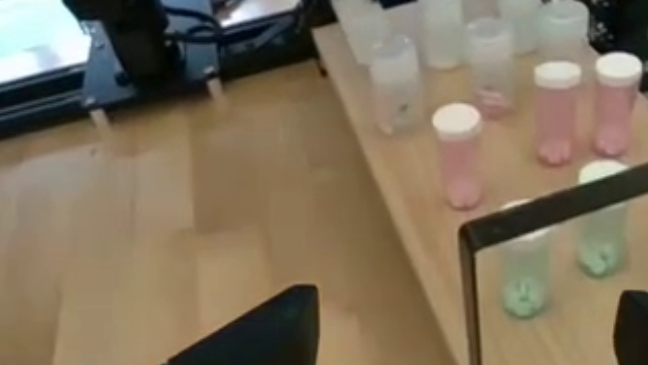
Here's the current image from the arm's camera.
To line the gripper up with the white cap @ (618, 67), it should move 11.0 cm to the right and 0.1 cm up.
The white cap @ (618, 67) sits 38.2 cm from the camera.
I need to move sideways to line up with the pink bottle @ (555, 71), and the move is 7.3 cm to the right.
